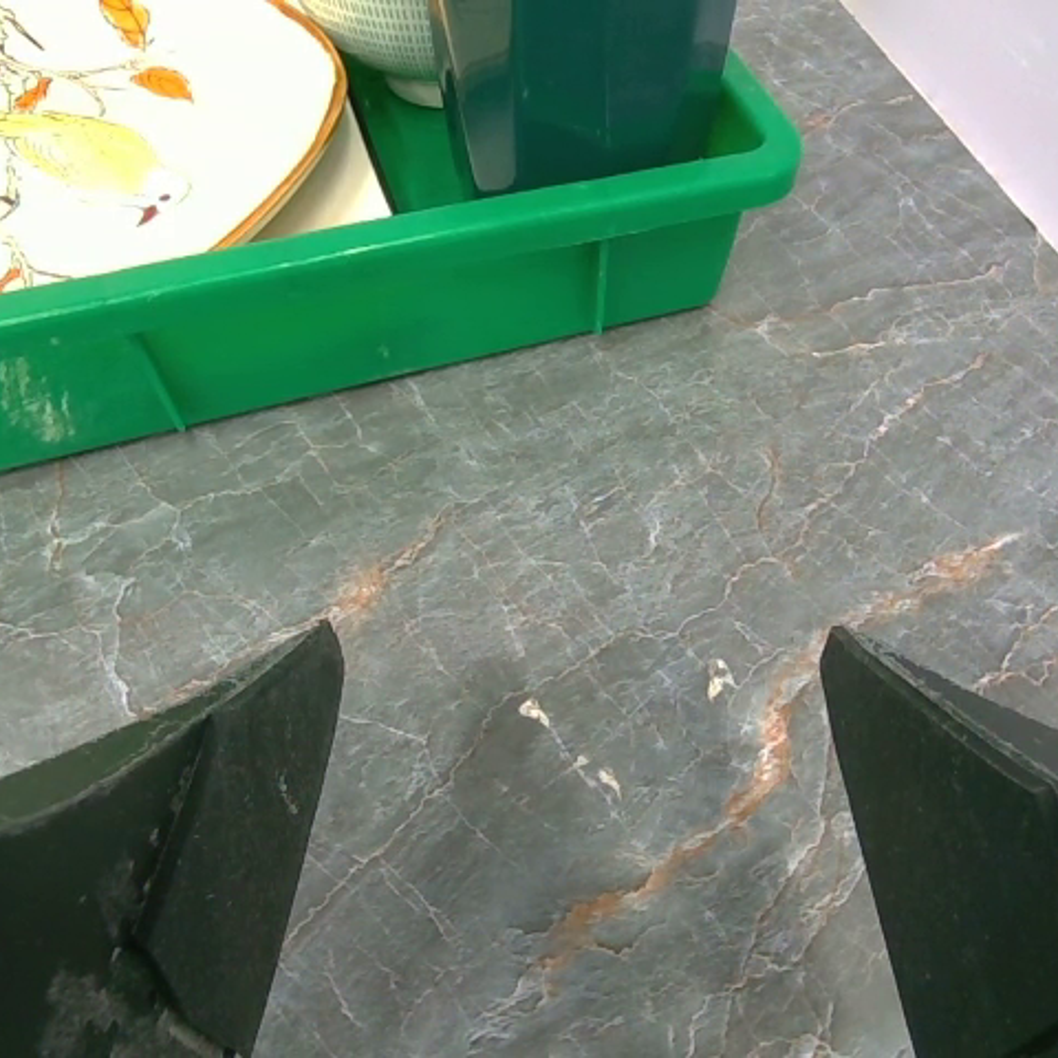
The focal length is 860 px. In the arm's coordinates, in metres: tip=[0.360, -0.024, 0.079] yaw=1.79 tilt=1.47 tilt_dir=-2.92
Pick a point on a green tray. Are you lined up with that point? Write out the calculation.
Green tray: at (80, 364)
Spot straight below the gripper: (575, 776)
Error right in the image ≈ -0.126 m
Error up in the image ≈ 0.087 m
Image right, in the arm's axes = (cos(yaw), sin(yaw)) = (cos(1.79), sin(1.79)) = (-0.217, 0.976)
Image up, in the arm's axes = (-sin(yaw), cos(yaw)) = (-0.976, -0.217)
Move = error right · image right + error up · image up = -0.126 · (-0.217, 0.976) + 0.087 · (-0.976, -0.217) = (-0.058, -0.142) m
Target = tip + move = (0.360, -0.024) + (-0.058, -0.142) = (0.302, -0.166) m
Distance to move = √((-0.058)² + (-0.142)²) = 0.153 m
Lined up (within 0.02 m)? 0.153 ≥ 0.02, so no
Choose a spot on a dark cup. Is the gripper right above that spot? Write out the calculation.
Dark cup: at (565, 89)
Spot straight below the gripper: (575, 776)
Error right in the image ≈ -0.006 m
Error up in the image ≈ 0.149 m
Image right, in the arm's axes = (cos(yaw), sin(yaw)) = (cos(1.79), sin(1.79)) = (-0.217, 0.976)
Image up, in the arm's axes = (-sin(yaw), cos(yaw)) = (-0.976, -0.217)
Move = error right · image right + error up · image up = -0.006 · (-0.217, 0.976) + 0.149 · (-0.976, -0.217) = (-0.144, -0.038) m
Target = tip + move = (0.360, -0.024) + (-0.144, -0.038) = (0.216, -0.062) m
Distance to move = √((-0.144)² + (-0.038)²) = 0.149 m
Lined up (within 0.02 m)? 0.149 ≥ 0.02, so no
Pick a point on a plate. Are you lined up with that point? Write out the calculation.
Plate: at (80, 137)
Spot straight below the gripper: (575, 776)
Error right in the image ≈ -0.169 m
Error up in the image ≈ 0.204 m
Image right, in the arm's axes = (cos(yaw), sin(yaw)) = (cos(1.79), sin(1.79)) = (-0.217, 0.976)
Image up, in the arm's axes = (-sin(yaw), cos(yaw)) = (-0.976, -0.217)
Move = error right · image right + error up · image up = -0.169 · (-0.217, 0.976) + 0.204 · (-0.976, -0.217) = (-0.162, -0.209) m
Target = tip + move = (0.360, -0.024) + (-0.162, -0.209) = (0.198, -0.233) m
Distance to move = √((-0.162)² + (-0.209)²) = 0.264 m
Lined up (within 0.02 m)? 0.264 ≥ 0.02, so no
